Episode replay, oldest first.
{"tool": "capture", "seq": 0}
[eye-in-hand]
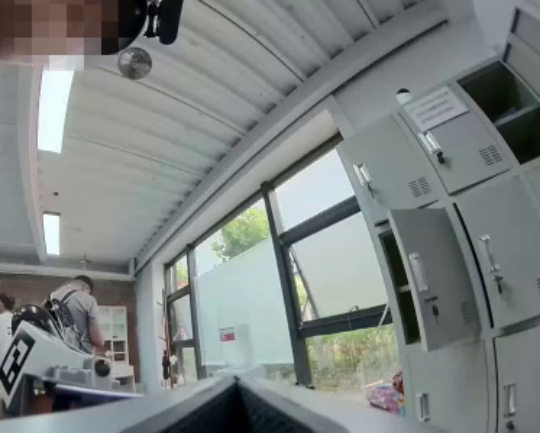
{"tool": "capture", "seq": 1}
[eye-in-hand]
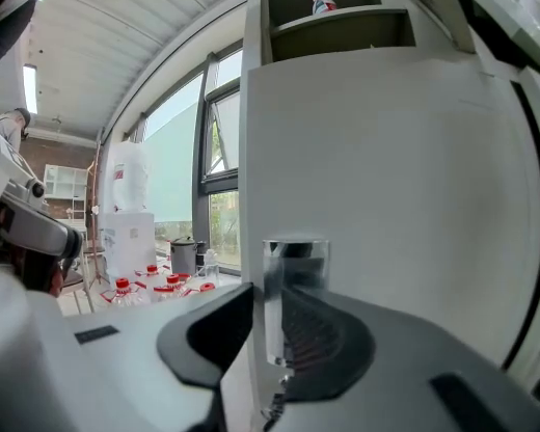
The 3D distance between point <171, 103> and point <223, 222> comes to 6 feet.
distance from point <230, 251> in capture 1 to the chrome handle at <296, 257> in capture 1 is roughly 4 feet
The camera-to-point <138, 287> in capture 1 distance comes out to 2 feet.
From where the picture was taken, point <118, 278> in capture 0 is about 12 feet away.
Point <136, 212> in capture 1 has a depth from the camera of 3 feet.
